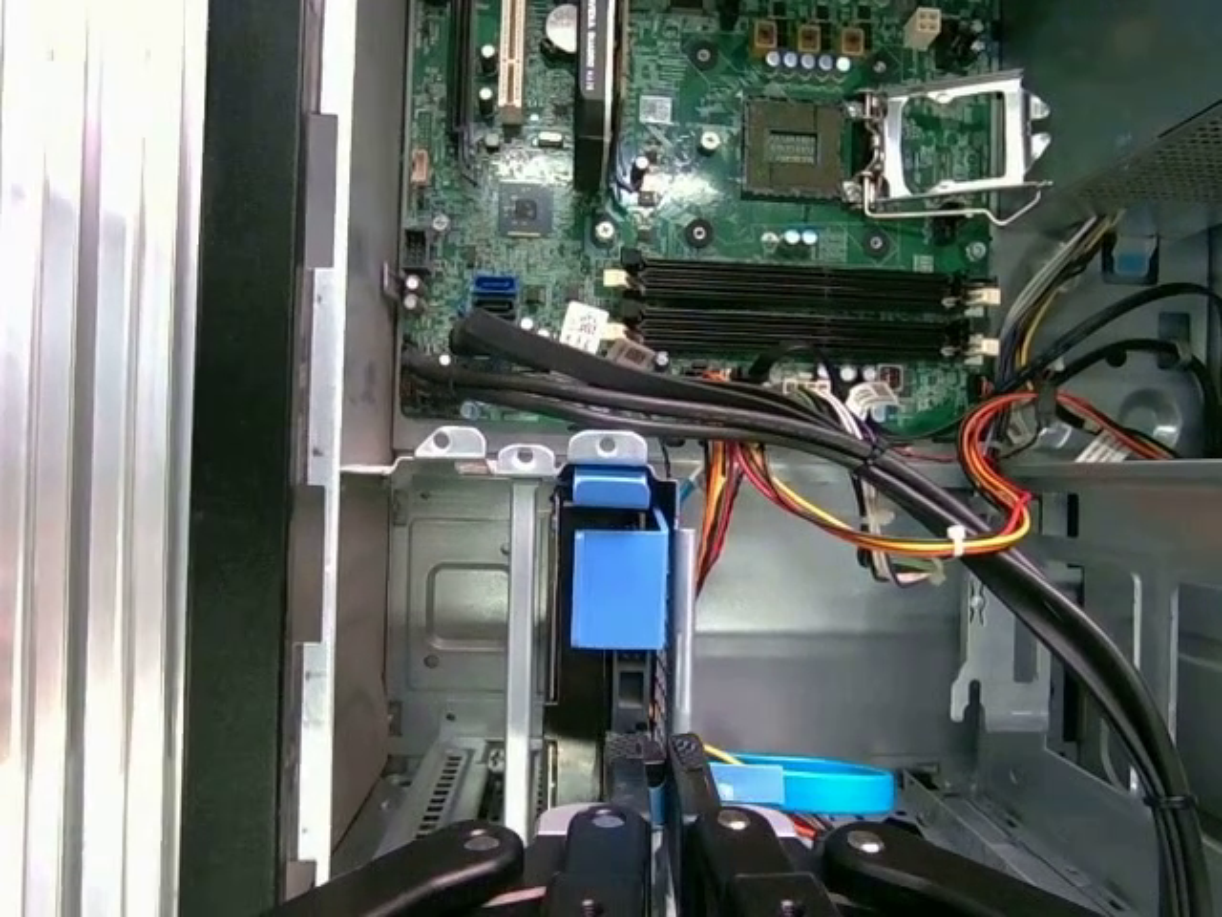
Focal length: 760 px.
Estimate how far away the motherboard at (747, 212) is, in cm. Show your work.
Physical size ~ 23.6 cm
Edge pixels: (403, 206), (977, 217)
Size in the image = sqrt((977 - 403)**2 + (217 - 206)**2) = 574 px
Distance = focal length * physical size / size in the image = 760 * 23.6 / 574 = 31.2 cm
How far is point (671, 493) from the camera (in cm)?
17.9
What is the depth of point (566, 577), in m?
0.17
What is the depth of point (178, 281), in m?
0.32
